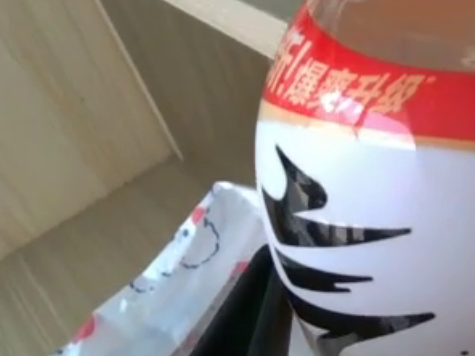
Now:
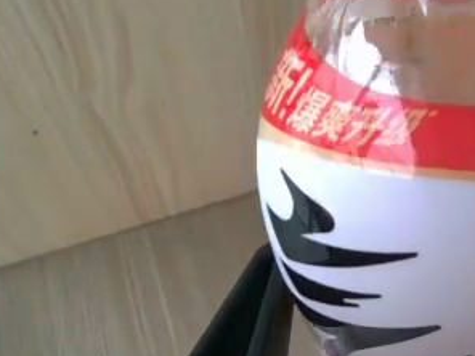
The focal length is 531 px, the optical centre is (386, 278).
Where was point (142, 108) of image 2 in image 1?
out of view
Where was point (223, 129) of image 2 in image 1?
[50, 154]
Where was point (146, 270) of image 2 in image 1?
[25, 278]
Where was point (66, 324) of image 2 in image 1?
out of view
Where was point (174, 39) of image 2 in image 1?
out of view
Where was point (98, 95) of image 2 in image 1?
out of view
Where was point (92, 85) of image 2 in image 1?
out of view
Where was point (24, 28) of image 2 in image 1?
out of view
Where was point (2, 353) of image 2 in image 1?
out of view
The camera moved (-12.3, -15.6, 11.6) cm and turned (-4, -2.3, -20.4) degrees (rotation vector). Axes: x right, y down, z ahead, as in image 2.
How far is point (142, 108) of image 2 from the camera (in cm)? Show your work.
In image 1: out of view, so can't triangulate
Depth by eye ≈ 39.0 cm
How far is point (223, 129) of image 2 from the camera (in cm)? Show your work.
In image 1: (50, 154)
Lens distortion: small
With the camera's turn undone = (50, 154) rotated by (4, 2.3, 20.4) degrees = (141, 11)
Parallax in y = 11 - 129 = -118 px
Pixels from centre = 11 - 278 = -267 px
Depth = (focal length · move down - pixels from centre · move ahead) / parallax = (531 · (-15.6) - (-267) · 11.6) / (-118) = (-8283.6 - (-3097.2)) / (-118) = -5186.4 / (-118) = 44.0 cm
